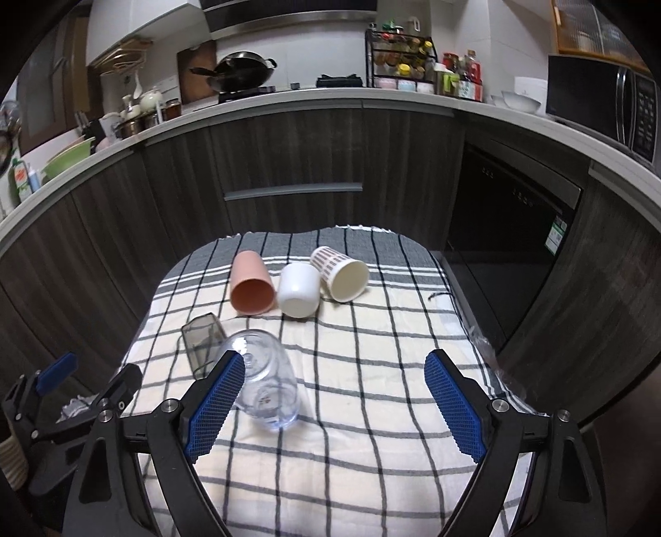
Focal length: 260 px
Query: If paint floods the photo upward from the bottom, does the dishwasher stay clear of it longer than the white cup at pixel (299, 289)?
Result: yes
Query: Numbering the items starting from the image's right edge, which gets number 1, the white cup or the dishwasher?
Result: the dishwasher
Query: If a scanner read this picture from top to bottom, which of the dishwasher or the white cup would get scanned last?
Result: the white cup
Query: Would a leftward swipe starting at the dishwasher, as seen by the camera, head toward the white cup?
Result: yes
